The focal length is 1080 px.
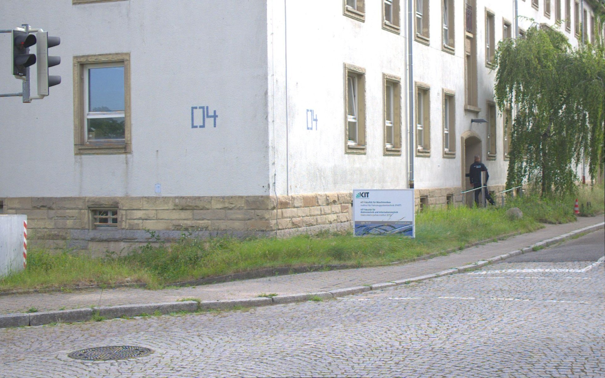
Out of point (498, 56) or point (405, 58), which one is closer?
point (405, 58)

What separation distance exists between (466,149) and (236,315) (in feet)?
80.3

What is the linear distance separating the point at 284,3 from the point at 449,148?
42.5 ft

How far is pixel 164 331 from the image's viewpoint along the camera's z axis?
1142cm

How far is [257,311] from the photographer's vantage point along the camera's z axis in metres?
13.5

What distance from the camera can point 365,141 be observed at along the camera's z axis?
93.0 ft

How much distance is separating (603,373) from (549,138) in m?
32.3

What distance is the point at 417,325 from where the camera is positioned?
11423 mm

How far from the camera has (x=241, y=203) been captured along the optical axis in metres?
23.3

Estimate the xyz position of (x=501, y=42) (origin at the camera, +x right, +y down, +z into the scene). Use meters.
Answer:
(7.77, -5.50, 41.82)

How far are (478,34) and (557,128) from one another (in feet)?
17.8

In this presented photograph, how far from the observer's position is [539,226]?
95.3ft

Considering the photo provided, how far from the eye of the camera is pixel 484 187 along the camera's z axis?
37798mm

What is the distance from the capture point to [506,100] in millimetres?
41762

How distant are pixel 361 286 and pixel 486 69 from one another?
2447 centimetres

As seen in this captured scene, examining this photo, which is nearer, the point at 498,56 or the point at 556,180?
the point at 556,180

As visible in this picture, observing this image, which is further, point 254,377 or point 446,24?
point 446,24

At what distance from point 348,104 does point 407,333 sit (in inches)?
644

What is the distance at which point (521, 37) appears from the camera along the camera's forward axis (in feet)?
130

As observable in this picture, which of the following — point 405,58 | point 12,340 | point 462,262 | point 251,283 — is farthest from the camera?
point 405,58

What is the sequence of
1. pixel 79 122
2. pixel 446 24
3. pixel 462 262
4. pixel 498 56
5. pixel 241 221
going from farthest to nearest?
pixel 498 56
pixel 446 24
pixel 79 122
pixel 241 221
pixel 462 262

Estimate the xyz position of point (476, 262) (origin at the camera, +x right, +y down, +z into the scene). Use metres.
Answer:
(3.25, 1.42, 19.97)

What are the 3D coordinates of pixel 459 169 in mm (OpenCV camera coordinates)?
(5268, -501, 35839)
